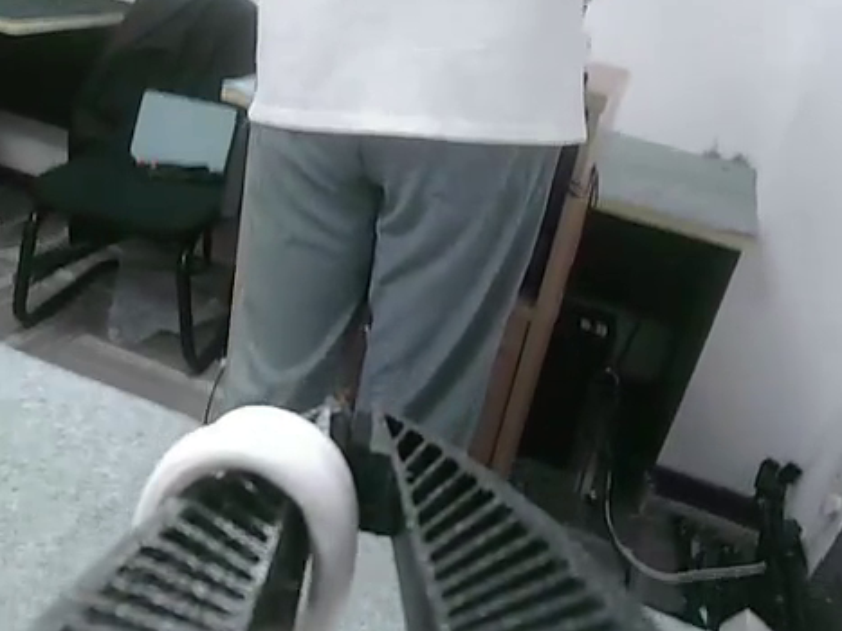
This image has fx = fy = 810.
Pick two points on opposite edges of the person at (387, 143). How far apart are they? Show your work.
Physical size ≈ 33.3 cm
Endpoints: (252, 132), (556, 157)
Apparent size = √((556 − 252)² + (157 − 132)²) = 305 px
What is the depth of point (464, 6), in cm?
75.8
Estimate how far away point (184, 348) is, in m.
1.827
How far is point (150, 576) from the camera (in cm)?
9.2
